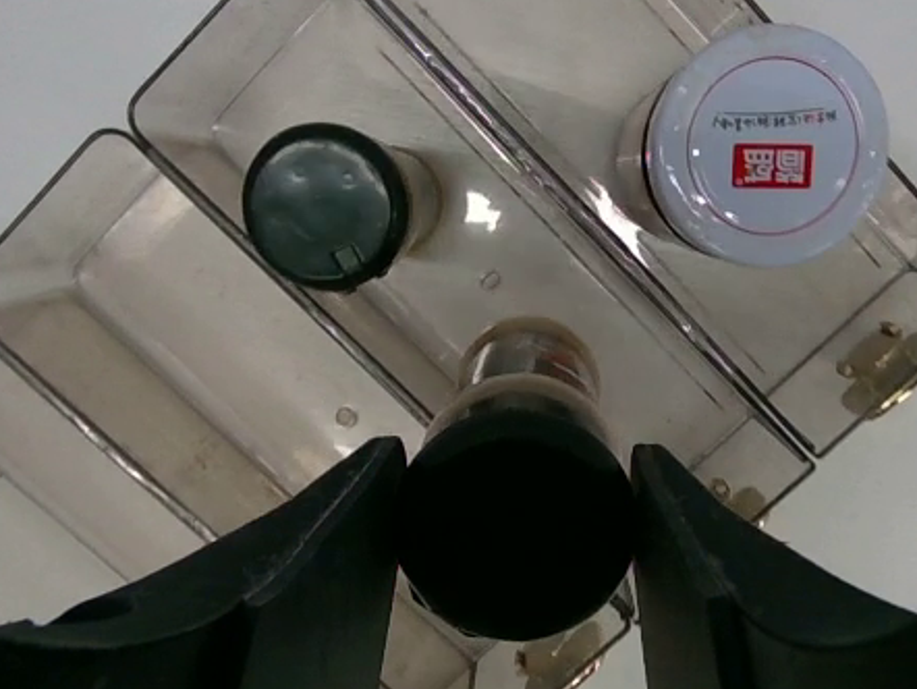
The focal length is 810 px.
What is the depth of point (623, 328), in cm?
31.1
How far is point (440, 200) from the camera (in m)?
0.29
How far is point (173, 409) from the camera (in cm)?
30.4
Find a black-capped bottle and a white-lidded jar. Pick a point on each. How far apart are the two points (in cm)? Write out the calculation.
Black-capped bottle: pixel (519, 513), depth ≈ 12.7 cm
White-lidded jar: pixel (766, 144), depth ≈ 20.4 cm
Gap in the image plane ≈ 9.9 cm
Depth gap = 20.4 − 12.7 = 7.7 cm
Distance = √(gap in the image plane² + depth gap²) = √(9.9² + 7.7²) = 12.5 cm
